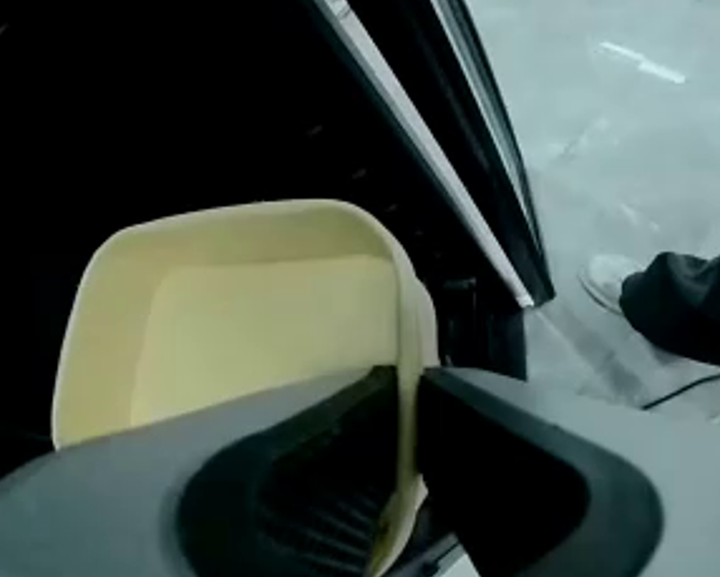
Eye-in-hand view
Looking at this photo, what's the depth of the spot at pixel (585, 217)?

77.3 cm

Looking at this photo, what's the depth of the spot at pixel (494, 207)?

43.2 cm

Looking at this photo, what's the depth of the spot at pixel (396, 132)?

29.7 cm

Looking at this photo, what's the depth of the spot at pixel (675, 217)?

66.3 cm

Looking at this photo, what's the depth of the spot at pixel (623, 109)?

77.7 cm

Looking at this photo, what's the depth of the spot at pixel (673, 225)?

66.3 cm

